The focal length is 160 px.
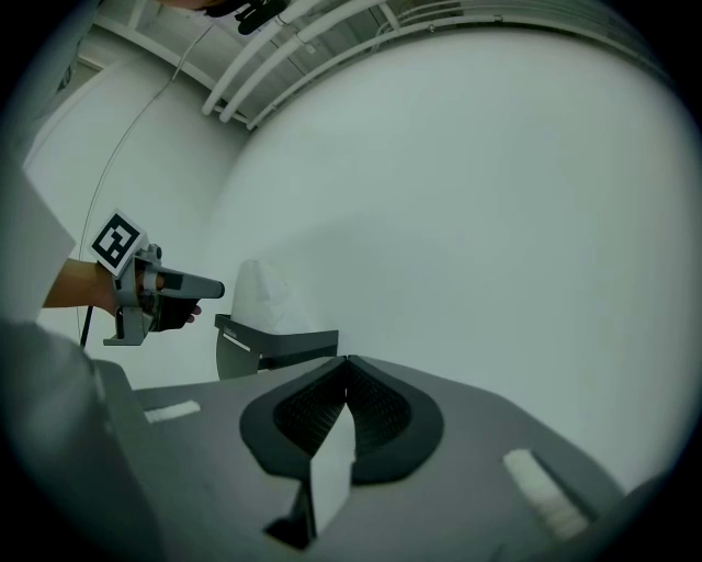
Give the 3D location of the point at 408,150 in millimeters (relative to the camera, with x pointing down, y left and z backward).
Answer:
(-227, -104, -246)

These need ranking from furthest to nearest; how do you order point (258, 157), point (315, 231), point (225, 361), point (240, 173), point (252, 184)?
point (240, 173) → point (258, 157) → point (252, 184) → point (315, 231) → point (225, 361)

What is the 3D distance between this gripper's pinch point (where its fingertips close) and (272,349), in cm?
9.7

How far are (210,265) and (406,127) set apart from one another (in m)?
0.94

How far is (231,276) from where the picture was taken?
49.1 cm

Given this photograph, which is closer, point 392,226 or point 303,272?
point 392,226

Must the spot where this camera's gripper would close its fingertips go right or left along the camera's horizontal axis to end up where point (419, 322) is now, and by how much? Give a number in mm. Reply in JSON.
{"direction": "right", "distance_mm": 91}

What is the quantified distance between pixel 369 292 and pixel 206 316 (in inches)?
28.84

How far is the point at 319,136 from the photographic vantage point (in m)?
0.42

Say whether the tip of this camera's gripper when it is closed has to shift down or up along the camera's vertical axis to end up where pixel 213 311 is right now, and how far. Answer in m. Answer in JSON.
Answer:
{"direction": "down", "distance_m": 0.078}

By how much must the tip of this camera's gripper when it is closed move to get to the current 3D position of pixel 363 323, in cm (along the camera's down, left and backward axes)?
(1.1, -2.5, -12.2)

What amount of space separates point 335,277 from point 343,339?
0.10m

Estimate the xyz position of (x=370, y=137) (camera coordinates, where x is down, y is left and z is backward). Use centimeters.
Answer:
(-31.0, -4.3, -30.3)

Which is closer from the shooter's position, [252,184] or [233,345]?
[233,345]

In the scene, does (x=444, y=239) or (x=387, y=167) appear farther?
(x=387, y=167)

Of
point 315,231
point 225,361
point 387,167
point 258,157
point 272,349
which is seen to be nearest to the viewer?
point 272,349

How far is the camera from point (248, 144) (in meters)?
1.06

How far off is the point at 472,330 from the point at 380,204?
22.2 cm

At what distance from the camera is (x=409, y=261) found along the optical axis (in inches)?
8.41

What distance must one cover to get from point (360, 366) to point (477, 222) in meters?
0.21

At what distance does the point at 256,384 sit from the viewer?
62mm

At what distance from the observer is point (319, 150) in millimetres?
393

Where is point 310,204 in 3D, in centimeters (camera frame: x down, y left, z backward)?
(-16.2, 8.9, -34.7)

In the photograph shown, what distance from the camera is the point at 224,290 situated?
193mm

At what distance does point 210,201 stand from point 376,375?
1.66 m

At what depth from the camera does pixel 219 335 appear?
22.7cm

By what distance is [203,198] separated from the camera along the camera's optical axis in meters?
1.00
